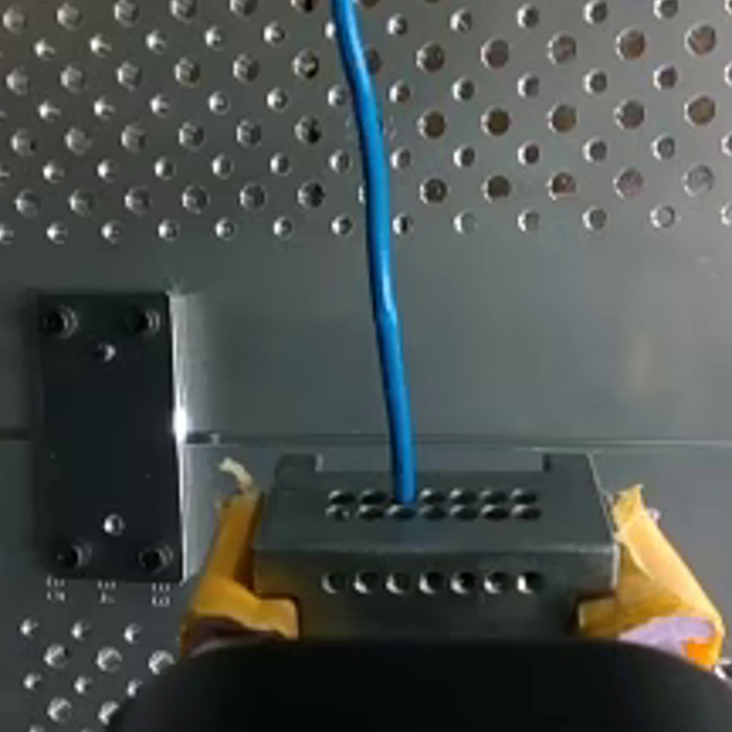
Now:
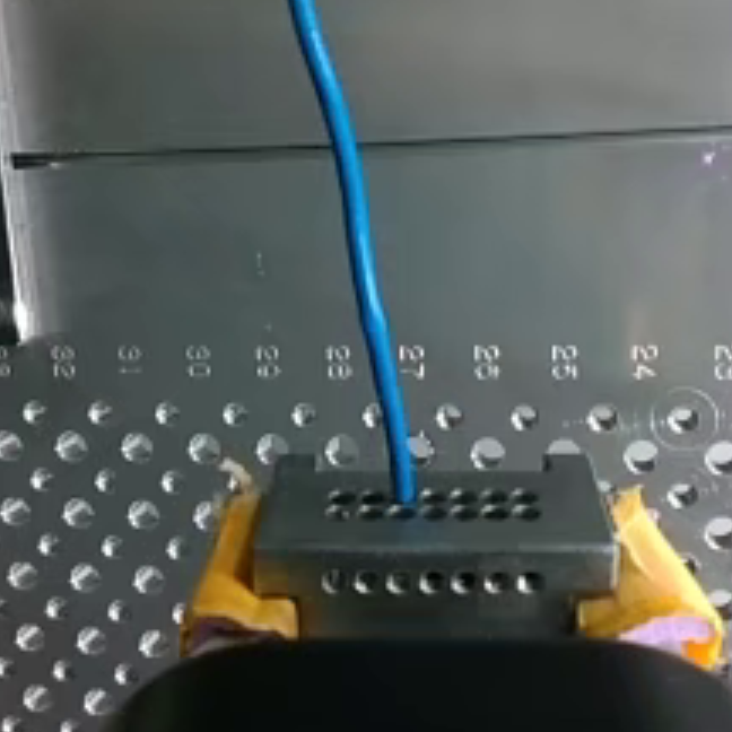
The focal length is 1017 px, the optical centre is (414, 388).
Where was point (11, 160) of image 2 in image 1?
[185, 437]
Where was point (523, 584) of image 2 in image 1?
moved
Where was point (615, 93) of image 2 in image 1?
[669, 411]
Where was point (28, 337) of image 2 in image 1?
[187, 575]
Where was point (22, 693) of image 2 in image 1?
out of view
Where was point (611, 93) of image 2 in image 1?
[666, 411]
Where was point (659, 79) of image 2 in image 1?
[703, 403]
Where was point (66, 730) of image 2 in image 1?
out of view
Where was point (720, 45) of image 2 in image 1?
out of view
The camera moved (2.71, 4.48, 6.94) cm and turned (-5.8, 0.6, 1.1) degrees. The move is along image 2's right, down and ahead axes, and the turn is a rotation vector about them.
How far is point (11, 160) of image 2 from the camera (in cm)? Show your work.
In image 1: (185, 437)
Lens distortion: small
Without the rotation = (185, 437) rotated by (5.8, -0.6, -1.1) degrees = (174, 338)
Parallax in y = 338 - 160 = 178 px
Pixels from centre = 338 - 388 = -50 px
Depth = (focal length · move down - pixels from centre · move ahead) / parallax = (1017 · 4.48 - (-50) · 6.94) / 178 = (4556.16 - (-347)) / 178 = 4903.16 / 178 = 27.5 cm
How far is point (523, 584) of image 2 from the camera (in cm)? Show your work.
In image 1: it moved, so can't triangulate
Depth ≈ 12.5 cm
